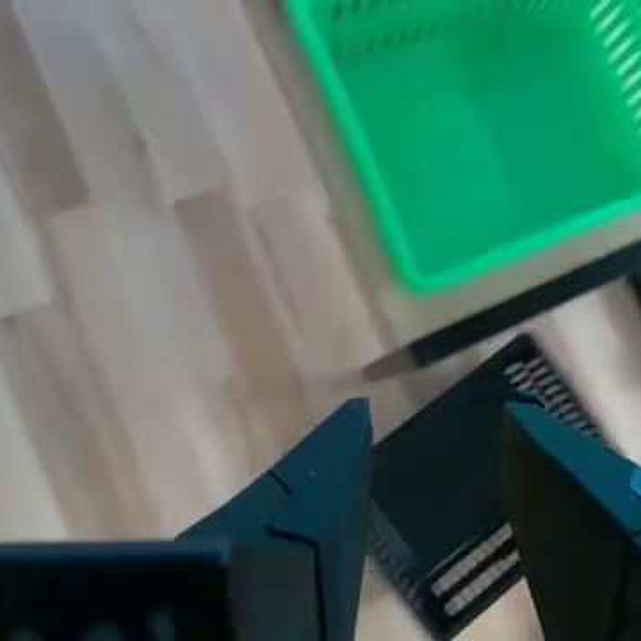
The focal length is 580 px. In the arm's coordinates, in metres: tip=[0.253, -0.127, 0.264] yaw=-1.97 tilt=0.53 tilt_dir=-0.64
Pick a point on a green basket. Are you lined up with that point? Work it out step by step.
Green basket: at (519, 123)
Where the gripper would land: (340, 413)
Gap right in the picture ≈ 0.066 m
Gap up in the picture ≈ 0.127 m
Picture right, in the arm's axes = (cos(yaw), sin(yaw)) = (cos(-1.97), sin(-1.97)) = (-0.389, -0.921)
Picture up, in the arm's axes = (-sin(yaw), cos(yaw)) = (0.921, -0.389)
Move = gap right × picture right + gap up × picture up = 0.066 × (-0.389, -0.921) + 0.127 × (0.921, -0.389) = (0.091, -0.110) m
Goal = tip + move = (0.253, -0.127) + (0.091, -0.110) = (0.344, -0.237) m
Length of the move = √(0.091² + (-0.110)²) = 0.143 m
Lined up (within 0.02 m)? 0.143 ≥ 0.02, so no
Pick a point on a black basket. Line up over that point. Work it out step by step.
Black basket: at (463, 517)
Where the gripper would land: (340, 413)
Gap right in the picture ≈ 0.083 m
Gap up in the picture ≈ -0.067 m
Picture right, in the arm's axes = (cos(yaw), sin(yaw)) = (cos(-1.97), sin(-1.97)) = (-0.389, -0.921)
Picture up, in the arm's axes = (-sin(yaw), cos(yaw)) = (0.921, -0.389)
Move = gap right × picture right + gap up × picture up = 0.083 × (-0.389, -0.921) + (-0.067) × (0.921, -0.389) = (-0.094, -0.050) m
Goal = tip + move = (0.253, -0.127) + (-0.094, -0.050) = (0.159, -0.177) m
Length of the move = √((-0.094)² + (-0.050)²) = 0.106 m
Already lined up (within 0.02 m)? 0.106 ≥ 0.02, so no
